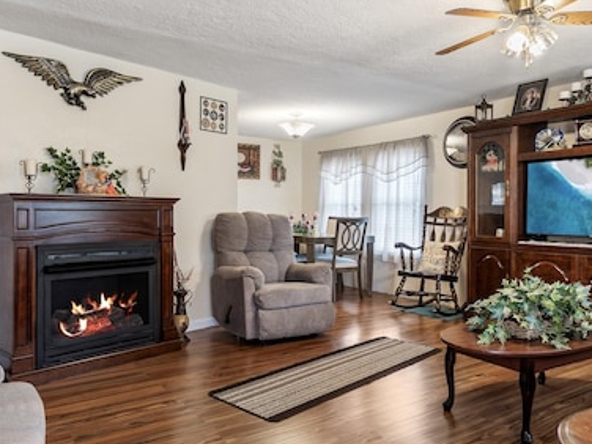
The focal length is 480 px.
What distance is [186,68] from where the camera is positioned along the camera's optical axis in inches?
162

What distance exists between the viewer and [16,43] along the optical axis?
133 inches

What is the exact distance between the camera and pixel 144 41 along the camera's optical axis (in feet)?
11.3

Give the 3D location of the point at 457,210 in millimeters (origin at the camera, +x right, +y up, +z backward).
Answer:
(1846, 142, -5506)

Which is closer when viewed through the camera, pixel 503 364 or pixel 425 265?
pixel 503 364

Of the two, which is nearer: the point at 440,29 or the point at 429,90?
the point at 440,29

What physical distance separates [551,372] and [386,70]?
266 cm

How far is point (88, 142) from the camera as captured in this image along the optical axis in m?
3.80

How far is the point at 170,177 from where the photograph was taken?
434 centimetres

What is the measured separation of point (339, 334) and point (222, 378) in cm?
146

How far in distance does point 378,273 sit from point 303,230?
1212mm

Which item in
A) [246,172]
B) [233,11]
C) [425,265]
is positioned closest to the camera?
[233,11]

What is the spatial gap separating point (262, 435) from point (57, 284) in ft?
6.15

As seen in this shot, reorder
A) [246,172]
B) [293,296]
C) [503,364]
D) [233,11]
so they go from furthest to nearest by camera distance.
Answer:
[246,172]
[293,296]
[233,11]
[503,364]

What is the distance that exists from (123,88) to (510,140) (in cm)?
355

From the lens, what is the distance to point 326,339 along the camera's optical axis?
14.2 ft

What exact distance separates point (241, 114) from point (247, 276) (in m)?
2.54

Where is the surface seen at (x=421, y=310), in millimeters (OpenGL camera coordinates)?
(1400, -987, -5445)

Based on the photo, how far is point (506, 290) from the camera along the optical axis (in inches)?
103

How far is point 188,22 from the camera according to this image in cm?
309

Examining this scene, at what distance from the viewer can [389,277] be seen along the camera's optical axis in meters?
6.55

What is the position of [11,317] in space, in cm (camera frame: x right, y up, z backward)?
(-183, -61, -315)

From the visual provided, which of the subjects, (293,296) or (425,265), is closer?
(293,296)
